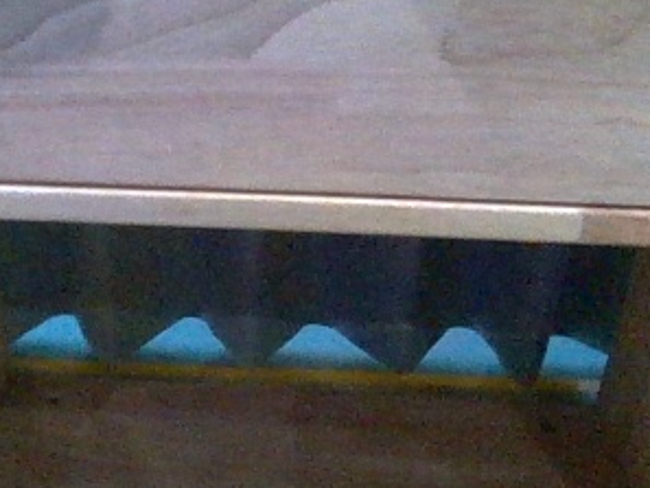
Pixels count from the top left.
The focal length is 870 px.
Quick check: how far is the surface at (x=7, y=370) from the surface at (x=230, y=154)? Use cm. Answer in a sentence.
Measured in 3D, the distance from the surface at (x=7, y=370) to the surface at (x=230, y=154) is 54.1 cm.
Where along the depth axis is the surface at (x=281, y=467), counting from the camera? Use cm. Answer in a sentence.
From the look of it, the surface at (x=281, y=467) is 75.7 cm from the camera.
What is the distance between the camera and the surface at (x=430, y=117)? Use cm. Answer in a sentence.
In camera coordinates, the surface at (x=430, y=117) has a depth of 39.3 cm.
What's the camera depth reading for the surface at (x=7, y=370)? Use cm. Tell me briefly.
The surface at (x=7, y=370) sits 83.9 cm from the camera.
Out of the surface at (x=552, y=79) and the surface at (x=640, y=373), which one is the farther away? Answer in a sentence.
From the camera's viewpoint, the farther of the surface at (x=552, y=79) and the surface at (x=640, y=373) is the surface at (x=640, y=373).
